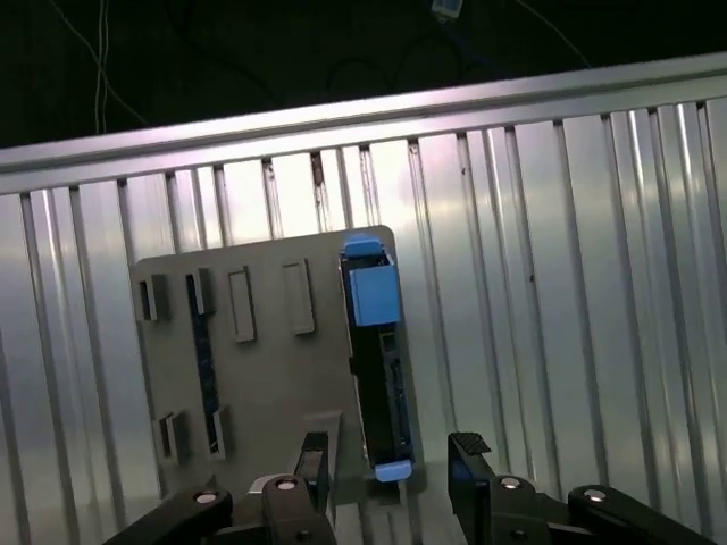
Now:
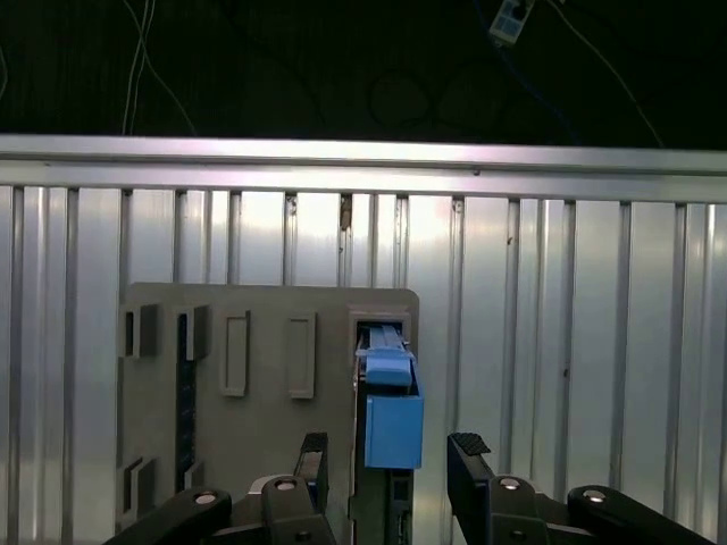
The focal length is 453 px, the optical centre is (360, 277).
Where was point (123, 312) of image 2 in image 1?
[136, 284]
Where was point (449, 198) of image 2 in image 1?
[404, 141]
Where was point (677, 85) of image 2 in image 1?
[616, 33]
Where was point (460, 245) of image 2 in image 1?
[421, 182]
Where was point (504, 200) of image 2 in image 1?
[452, 135]
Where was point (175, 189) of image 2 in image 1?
[163, 172]
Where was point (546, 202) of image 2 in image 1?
[489, 132]
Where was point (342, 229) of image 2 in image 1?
[317, 185]
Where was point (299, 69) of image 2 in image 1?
[257, 73]
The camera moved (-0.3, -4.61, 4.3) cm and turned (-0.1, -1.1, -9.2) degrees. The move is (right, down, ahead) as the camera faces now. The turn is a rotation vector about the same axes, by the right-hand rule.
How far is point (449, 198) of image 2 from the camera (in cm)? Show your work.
Same point in image 1: (404, 141)
Lens distortion: small
Corrected for the turn = (404, 141) rotated by (0.1, 1.1, 9.2) degrees = (434, 149)
Parallax in y = 149 - 198 = -49 px
Pixels from centre = 149 - 277 = -128 px
Depth = (focal length × move down - pixels from centre × move ahead) / parallax = (453 × (-4.61) - (-128) × 4.3) / (-49) = (-2088.33 - (-550.4)) / (-49) = -1537.93 / (-49) = 31.4 cm
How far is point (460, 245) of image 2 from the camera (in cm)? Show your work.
Same point in image 1: (421, 182)
Lens distortion: small
Corrected for the turn = (421, 182) rotated by (0.1, 1.1, 9.2) degrees = (444, 193)
Parallax in y = 193 - 245 = -52 px
Pixels from centre = 193 - 277 = -84 px
Depth = (focal length × move down - pixels from centre × move ahead) / parallax = (453 × (-4.61) - (-84) × 4.3) / (-52) = (-2088.33 - (-361.2)) / (-52) = -1727.13 / (-52) = 33.2 cm
